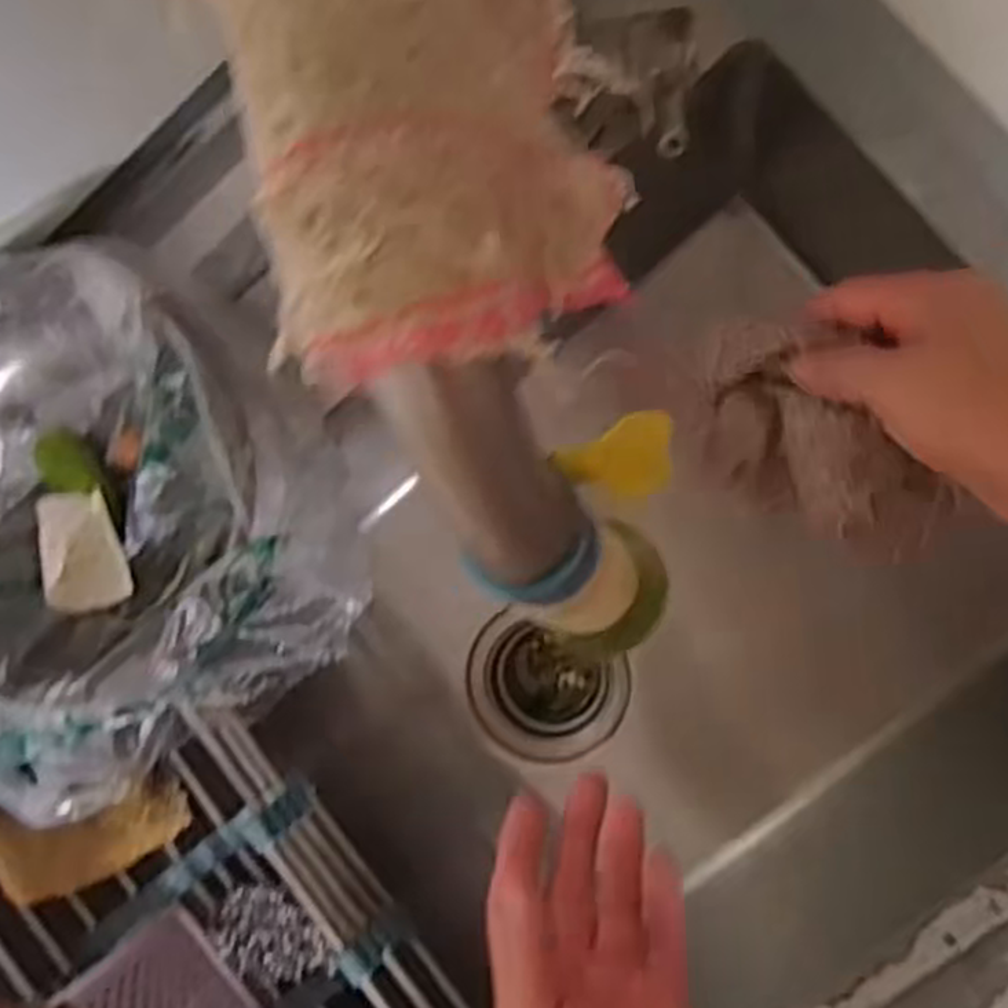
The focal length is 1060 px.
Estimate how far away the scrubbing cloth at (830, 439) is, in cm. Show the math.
Endpoints: (726, 330), (896, 559)
Physical size ≈ 11.8 cm
Size in pixels = √((896 - 726)² + (559 - 330)²) = 285 px
Depth = focal length · physical size / size in pixels = 1060 · 11.8 / 285 = 43.9 cm
